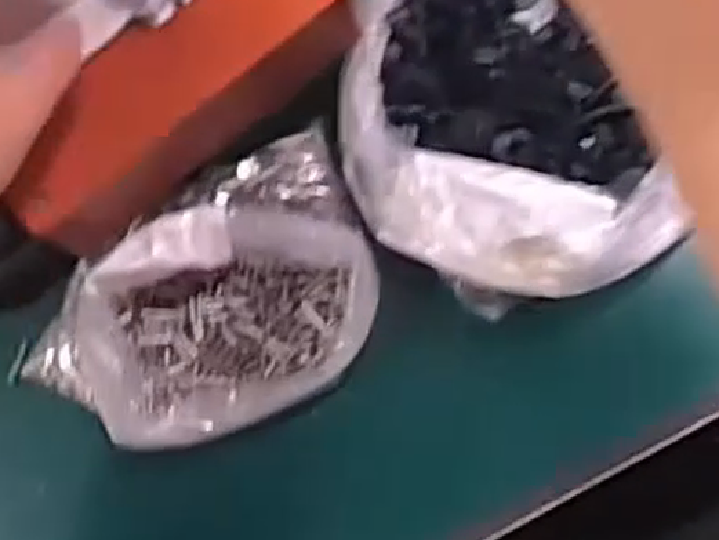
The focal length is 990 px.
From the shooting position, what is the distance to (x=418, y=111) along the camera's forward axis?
16.24 inches

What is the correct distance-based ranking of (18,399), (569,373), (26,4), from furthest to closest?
(18,399) → (569,373) → (26,4)

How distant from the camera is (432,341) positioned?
408mm

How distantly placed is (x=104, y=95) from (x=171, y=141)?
3.2 centimetres

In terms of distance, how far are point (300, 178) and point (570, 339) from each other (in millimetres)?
133

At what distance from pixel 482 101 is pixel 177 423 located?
18.1 cm

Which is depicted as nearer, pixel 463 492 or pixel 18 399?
pixel 463 492

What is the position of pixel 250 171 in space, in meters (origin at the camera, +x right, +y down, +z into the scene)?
(-0.046, -0.041, 0.428)

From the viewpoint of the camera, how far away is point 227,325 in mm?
425

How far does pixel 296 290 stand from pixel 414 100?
9.3cm

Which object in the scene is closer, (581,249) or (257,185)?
(581,249)

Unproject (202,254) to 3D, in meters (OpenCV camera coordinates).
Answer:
(-0.064, -0.006, 0.411)

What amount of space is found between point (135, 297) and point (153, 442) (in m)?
0.064

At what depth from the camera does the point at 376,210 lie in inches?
15.90

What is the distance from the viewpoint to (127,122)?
0.388 metres

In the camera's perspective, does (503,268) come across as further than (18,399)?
No

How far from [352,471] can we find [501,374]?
7.3 centimetres

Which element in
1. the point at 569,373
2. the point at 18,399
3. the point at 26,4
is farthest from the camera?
the point at 18,399

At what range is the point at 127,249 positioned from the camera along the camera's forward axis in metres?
0.404

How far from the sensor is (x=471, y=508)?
15.78 inches

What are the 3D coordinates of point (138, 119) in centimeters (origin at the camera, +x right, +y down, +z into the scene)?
(-8.4, -5.8, 38.9)

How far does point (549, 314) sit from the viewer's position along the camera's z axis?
0.401 meters

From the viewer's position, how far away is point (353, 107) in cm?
41.2
